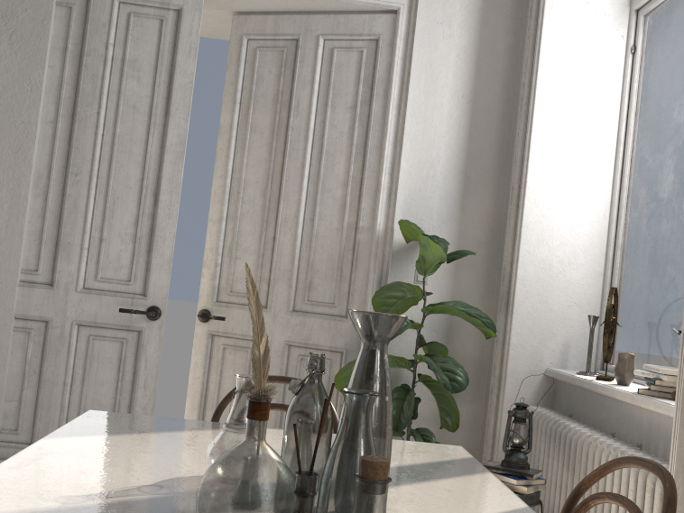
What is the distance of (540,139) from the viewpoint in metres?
4.13

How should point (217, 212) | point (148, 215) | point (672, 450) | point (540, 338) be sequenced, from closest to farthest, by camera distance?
point (672, 450)
point (540, 338)
point (148, 215)
point (217, 212)

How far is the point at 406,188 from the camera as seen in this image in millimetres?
4443

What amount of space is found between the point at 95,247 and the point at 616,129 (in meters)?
2.84

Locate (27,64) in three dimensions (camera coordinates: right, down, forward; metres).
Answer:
(-1.69, -1.03, 4.33)

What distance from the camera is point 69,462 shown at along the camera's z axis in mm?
1675

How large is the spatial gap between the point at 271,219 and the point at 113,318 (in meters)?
1.04

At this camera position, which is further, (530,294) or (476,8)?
(476,8)

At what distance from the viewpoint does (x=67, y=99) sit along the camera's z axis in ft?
14.4

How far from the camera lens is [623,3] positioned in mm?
4193

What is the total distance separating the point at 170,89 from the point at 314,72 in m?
0.83

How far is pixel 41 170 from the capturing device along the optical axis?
4352 millimetres

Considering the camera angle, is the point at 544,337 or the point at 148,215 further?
the point at 148,215

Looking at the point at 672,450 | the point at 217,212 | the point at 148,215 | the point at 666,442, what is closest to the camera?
the point at 672,450

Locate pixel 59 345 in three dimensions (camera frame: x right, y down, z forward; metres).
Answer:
(-1.51, 0.48, 4.30)

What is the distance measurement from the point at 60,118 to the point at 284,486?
3.64 meters

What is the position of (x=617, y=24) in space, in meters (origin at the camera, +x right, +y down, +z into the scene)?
(1.45, -1.22, 4.19)

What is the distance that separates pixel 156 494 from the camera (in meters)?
1.50

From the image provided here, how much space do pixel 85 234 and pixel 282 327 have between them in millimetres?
1190

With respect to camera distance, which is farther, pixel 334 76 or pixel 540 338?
pixel 334 76

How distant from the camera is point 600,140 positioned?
163 inches

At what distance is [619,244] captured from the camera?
4053 mm

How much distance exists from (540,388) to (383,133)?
1.62 m
